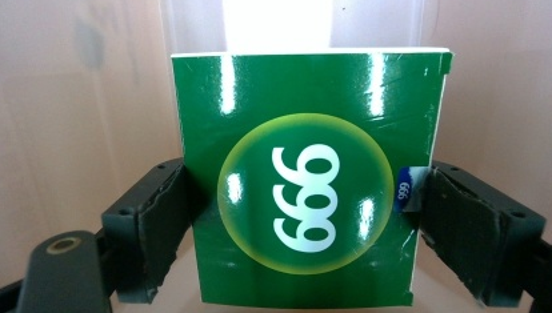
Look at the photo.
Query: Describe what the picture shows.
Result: A green box with a round emblem and white digits is held between two dark gripper fingers, with pale tan surfaces behind it.
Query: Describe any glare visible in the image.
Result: Bright reflections on the glossy surface.
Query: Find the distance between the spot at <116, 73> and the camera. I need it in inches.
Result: 6.9 inches
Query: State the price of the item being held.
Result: Can't tell from the photo.
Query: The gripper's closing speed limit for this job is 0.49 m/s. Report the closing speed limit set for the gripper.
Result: 0.49 m/s
